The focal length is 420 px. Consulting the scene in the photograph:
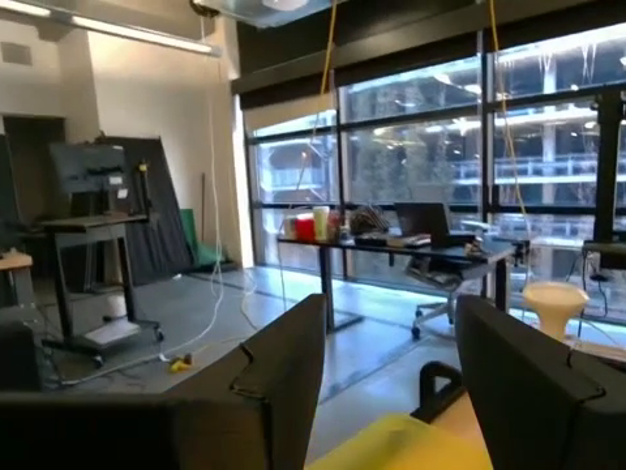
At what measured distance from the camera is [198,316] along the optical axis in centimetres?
378.2

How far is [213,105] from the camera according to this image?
540.7 cm

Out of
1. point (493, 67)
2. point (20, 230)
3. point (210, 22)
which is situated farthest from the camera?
point (210, 22)

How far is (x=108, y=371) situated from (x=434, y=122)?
3.190m

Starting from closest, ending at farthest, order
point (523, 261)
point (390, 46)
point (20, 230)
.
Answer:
1. point (523, 261)
2. point (20, 230)
3. point (390, 46)

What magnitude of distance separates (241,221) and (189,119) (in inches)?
54.38

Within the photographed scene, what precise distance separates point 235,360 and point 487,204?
373.9 centimetres

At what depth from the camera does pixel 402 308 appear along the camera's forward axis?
3.638m

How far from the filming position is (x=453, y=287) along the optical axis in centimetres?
296.3

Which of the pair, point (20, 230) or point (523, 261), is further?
point (20, 230)

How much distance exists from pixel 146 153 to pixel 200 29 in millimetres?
1483

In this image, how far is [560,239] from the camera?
10.213ft

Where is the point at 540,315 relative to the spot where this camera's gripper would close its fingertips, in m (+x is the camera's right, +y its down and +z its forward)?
(0.326, 0.102, 0.503)

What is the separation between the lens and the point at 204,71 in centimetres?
530.2

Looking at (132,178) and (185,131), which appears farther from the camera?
(185,131)

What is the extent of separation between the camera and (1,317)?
7.960 ft

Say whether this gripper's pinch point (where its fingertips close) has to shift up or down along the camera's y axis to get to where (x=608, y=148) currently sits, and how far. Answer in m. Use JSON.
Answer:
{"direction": "up", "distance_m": 0.256}

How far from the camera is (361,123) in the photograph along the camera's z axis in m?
4.239

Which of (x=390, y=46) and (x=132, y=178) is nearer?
(x=132, y=178)

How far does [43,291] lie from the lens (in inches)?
125.08

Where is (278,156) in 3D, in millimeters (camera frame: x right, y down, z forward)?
(-395, -927, 5037)

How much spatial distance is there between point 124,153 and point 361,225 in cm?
173.4

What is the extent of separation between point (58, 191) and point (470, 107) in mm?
3123

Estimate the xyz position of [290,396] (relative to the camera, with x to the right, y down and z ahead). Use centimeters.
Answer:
(-0.4, 2.6, 7.0)

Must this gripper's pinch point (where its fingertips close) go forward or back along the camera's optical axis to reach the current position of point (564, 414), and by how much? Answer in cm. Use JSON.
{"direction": "back", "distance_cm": 5.0}

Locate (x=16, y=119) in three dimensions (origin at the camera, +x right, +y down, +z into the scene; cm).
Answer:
(-314.9, -123.0, 477.6)

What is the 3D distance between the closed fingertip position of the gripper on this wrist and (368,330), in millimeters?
3235
